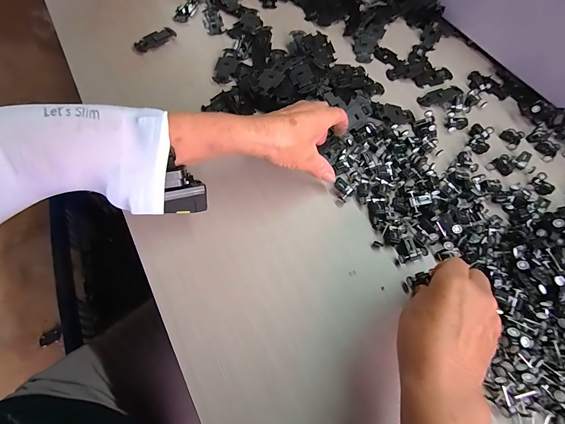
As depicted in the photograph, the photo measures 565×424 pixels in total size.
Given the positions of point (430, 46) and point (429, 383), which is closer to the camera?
point (429, 383)

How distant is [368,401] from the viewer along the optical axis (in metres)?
0.279

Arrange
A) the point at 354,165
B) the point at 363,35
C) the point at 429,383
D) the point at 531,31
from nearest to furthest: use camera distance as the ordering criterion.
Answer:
the point at 429,383 → the point at 354,165 → the point at 363,35 → the point at 531,31

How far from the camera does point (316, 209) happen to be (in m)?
0.352

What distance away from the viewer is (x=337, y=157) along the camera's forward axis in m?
0.394

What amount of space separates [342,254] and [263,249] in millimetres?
86

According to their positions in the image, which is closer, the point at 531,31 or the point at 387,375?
the point at 387,375

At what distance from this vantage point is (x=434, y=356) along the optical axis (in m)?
0.223

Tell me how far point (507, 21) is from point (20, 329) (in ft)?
4.946

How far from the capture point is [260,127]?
29.6cm

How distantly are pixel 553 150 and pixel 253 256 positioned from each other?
42.3 centimetres

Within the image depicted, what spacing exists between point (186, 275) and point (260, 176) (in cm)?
13.8

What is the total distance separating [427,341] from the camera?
0.752 feet

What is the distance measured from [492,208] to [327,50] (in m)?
0.323

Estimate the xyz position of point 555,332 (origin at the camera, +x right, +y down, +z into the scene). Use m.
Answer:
(0.267, 0.118, 0.305)

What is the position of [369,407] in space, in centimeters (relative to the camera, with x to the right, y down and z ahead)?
(7.7, 17.3, 27.6)

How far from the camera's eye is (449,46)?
51.6cm

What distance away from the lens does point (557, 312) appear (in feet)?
1.020

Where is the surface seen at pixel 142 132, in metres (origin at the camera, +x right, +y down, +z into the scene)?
(-0.119, -0.068, 0.265)

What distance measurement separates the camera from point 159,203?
28.6 centimetres

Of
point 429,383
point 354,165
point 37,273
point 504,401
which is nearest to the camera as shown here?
point 429,383

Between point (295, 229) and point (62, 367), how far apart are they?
0.374 metres

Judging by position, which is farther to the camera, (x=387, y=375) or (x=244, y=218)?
(x=244, y=218)
